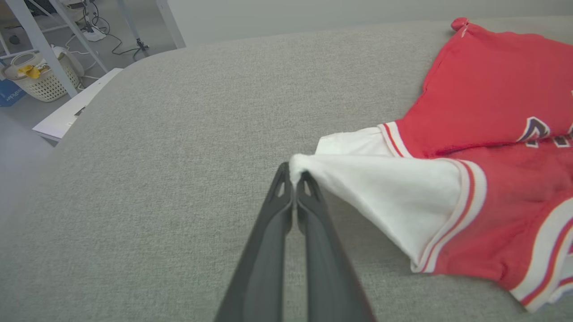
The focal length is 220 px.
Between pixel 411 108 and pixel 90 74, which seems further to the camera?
pixel 90 74

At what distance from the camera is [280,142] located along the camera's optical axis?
0.195 metres

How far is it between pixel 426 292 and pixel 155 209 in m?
0.192

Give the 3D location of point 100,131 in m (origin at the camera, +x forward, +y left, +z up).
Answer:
(0.241, 0.209, 0.026)

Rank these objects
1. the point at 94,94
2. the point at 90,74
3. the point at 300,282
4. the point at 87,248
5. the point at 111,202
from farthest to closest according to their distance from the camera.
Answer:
the point at 90,74 → the point at 94,94 → the point at 111,202 → the point at 87,248 → the point at 300,282

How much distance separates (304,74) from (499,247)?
0.750ft

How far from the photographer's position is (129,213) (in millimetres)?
169

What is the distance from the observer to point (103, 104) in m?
0.280

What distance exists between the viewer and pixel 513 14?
0.519 metres

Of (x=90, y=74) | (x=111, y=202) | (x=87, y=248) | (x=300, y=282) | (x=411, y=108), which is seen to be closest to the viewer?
(x=300, y=282)

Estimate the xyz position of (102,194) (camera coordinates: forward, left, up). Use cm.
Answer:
(18.3, 15.7, -3.5)

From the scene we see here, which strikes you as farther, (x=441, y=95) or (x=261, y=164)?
(x=441, y=95)

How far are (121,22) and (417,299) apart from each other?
210.4cm

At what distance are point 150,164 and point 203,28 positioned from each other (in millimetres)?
497

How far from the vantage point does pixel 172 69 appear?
0.308 metres

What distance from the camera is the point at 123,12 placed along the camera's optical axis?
1.095 metres

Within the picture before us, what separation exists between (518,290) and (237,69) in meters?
0.314

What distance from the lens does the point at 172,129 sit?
22.2 cm

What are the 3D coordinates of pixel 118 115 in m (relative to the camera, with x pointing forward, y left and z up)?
(0.254, 0.199, 0.046)

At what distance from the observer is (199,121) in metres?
0.223

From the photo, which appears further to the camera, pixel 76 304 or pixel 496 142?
pixel 496 142

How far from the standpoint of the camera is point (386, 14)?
0.530 metres

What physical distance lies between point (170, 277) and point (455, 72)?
0.322 meters
